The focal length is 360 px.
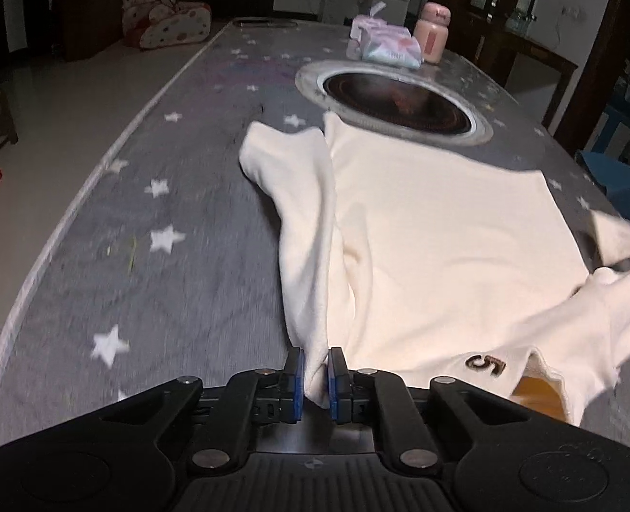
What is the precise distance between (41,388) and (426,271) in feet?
0.856

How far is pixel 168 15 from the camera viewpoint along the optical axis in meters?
2.670

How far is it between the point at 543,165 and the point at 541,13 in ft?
9.083

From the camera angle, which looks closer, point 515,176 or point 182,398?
point 182,398

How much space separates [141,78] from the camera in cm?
211.2

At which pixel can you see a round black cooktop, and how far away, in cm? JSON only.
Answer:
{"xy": [397, 100], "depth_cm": 50.4}

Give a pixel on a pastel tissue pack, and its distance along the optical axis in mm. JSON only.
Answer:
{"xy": [390, 47], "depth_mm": 615}

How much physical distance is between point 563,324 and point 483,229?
0.119 metres

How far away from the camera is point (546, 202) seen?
347 millimetres

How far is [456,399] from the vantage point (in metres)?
0.083

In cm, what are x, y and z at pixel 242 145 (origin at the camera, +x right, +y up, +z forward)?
(-6.5, 10.0, 30.7)

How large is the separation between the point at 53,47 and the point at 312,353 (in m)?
4.393

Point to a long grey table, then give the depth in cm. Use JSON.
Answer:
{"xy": [198, 239], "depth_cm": 24.2}

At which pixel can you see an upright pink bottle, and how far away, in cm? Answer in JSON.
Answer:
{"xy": [431, 32], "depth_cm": 67.6}

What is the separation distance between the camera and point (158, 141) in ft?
1.082

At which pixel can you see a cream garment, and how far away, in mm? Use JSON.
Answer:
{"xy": [447, 239], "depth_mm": 275}

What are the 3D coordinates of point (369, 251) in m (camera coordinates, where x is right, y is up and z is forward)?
(0.036, 0.003, 0.234)

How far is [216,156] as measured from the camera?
319 mm

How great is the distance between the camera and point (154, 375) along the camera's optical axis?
0.171 m

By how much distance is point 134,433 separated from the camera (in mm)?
63

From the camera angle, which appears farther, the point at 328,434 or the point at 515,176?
the point at 515,176

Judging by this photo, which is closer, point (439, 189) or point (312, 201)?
point (312, 201)
